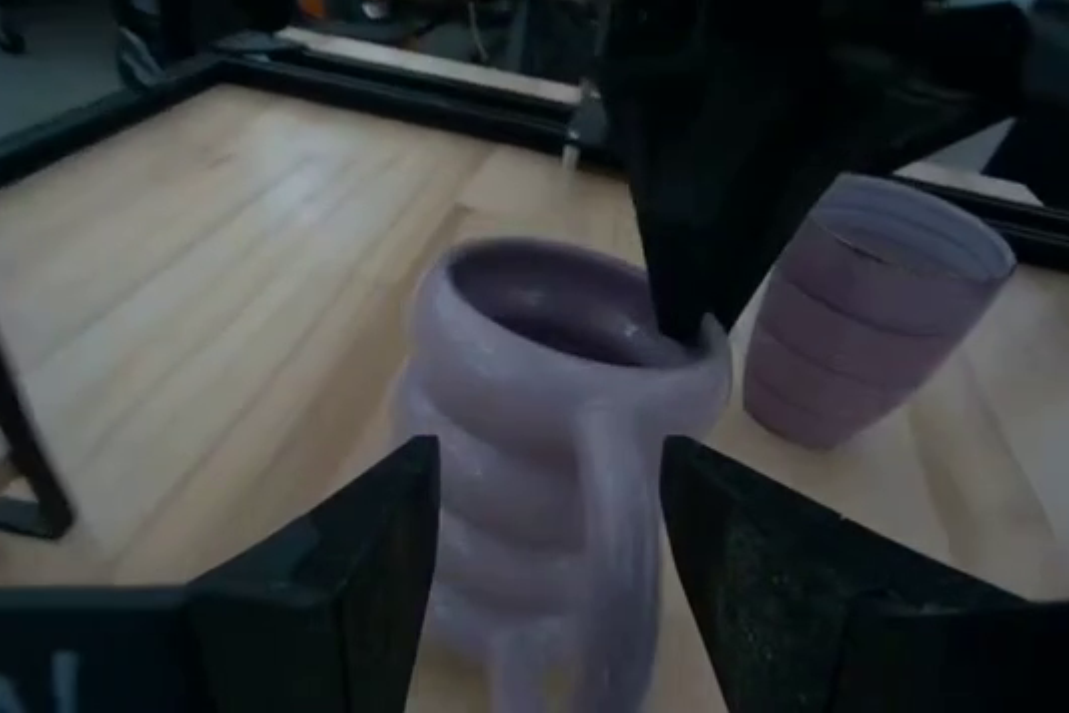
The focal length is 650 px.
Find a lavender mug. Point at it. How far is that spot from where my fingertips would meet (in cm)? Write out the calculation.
Where the fingertips would meet: pixel (563, 472), depth ≈ 11.0 cm
Lavender mug: pixel (879, 305), depth ≈ 23.9 cm
Forward = object depth - fingertip depth = 23.9 - 11.0 = 12.9 cm
Right of the fingertips ≈ 13.0 cm
Down from the fingertips ≈ -3.9 cm
Total distance = sqrt(forward^2 + right^2 + down^2) = sqrt(12.9^2 + 13.0^2 + (-3.9)^2) = 18.7 cm
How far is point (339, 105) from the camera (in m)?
0.546
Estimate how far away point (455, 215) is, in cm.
42.7
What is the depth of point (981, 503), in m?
0.289
